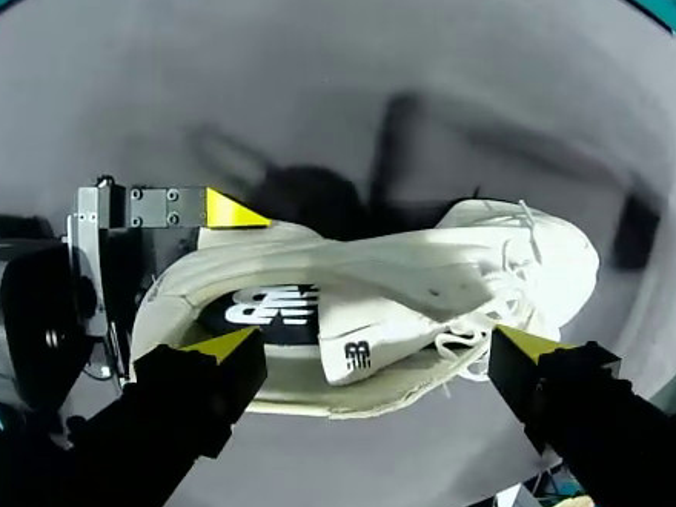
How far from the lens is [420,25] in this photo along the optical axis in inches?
7.24

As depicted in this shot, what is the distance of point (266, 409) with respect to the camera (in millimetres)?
135

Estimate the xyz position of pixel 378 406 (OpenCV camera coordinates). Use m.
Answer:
(0.015, 0.065, 0.126)

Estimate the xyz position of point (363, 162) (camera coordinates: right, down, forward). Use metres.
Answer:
(0.016, -0.058, 0.201)

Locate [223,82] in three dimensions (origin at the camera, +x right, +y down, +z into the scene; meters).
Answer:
(-0.077, -0.107, 0.181)

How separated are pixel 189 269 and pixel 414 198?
0.476 feet

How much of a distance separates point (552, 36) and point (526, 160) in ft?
0.419

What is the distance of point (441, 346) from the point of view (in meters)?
0.151

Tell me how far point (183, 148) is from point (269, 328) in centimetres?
12.4

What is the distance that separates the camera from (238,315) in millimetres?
168

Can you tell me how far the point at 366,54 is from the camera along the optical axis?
7.32 inches

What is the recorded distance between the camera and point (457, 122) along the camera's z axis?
20.1cm

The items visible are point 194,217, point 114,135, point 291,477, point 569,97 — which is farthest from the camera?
point 291,477

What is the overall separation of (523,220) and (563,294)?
0.199ft

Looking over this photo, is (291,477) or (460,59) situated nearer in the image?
(460,59)

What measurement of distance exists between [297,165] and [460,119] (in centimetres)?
11.7

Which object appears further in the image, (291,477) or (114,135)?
(291,477)

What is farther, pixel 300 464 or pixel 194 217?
pixel 300 464

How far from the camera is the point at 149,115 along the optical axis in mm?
179

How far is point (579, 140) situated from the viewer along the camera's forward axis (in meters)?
0.214

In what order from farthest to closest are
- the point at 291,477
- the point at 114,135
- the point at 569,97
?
1. the point at 291,477
2. the point at 569,97
3. the point at 114,135

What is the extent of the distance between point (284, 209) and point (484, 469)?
33.8cm

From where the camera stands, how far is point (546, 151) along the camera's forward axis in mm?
212
